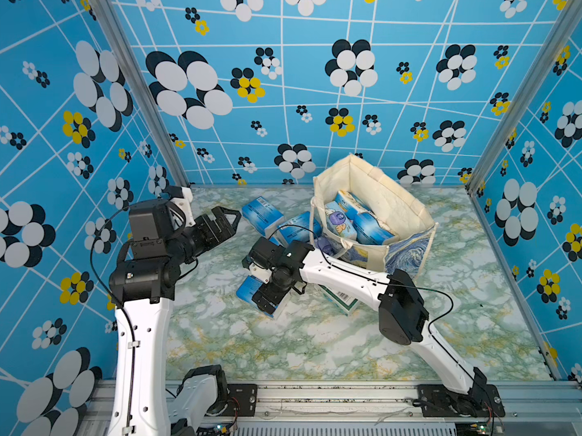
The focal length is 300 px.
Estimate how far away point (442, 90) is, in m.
0.956
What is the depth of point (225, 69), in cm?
90.9
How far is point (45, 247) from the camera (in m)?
0.626
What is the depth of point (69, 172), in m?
0.687
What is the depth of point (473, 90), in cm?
94.9
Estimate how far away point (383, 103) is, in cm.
100.0
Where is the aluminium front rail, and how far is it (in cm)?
(283, 402), 76.4 cm
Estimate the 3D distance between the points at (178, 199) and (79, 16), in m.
0.536
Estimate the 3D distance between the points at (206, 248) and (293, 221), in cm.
46.4
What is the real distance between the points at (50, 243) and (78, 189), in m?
0.145
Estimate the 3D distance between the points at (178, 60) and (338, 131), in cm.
55.2
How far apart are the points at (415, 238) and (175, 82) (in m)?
0.845
